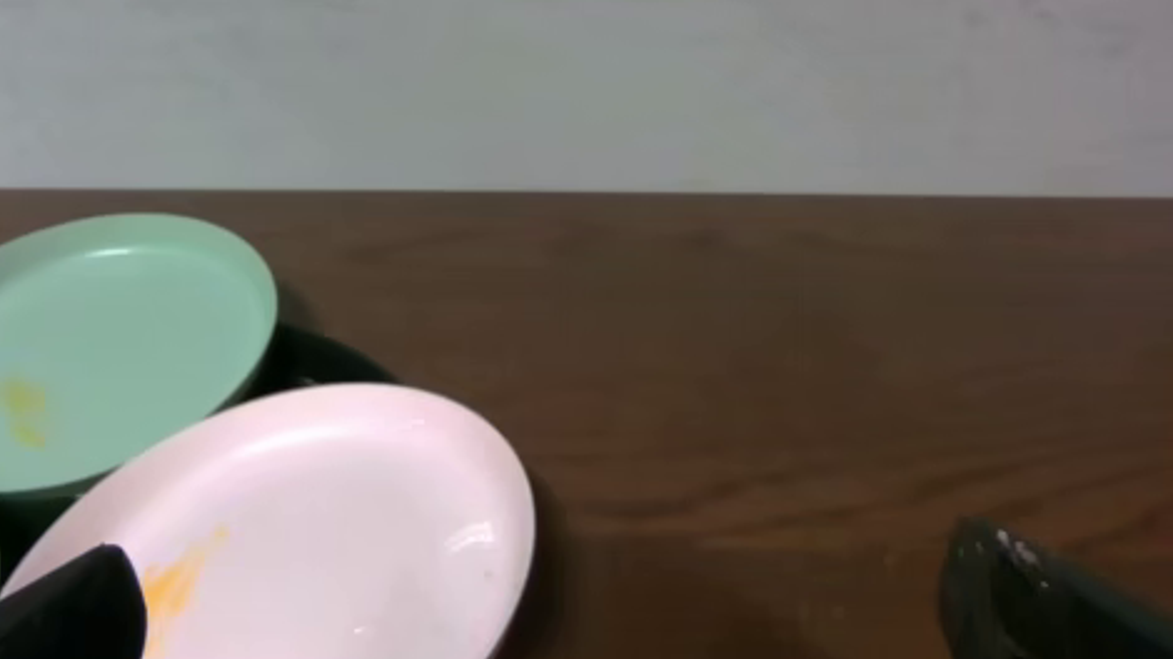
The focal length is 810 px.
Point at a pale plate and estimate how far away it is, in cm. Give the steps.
Position in the image: (320, 522)
Endpoints: (16, 570), (525, 570)
Span in the image = 525 - 16 = 509 px
Actual span ≈ 17.8 cm
Depth = focal length × actual span / span in the image = 810 × 17.8 / 509 = 28.3 cm
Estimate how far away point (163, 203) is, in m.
0.597
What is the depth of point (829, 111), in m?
0.558
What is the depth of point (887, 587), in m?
0.299
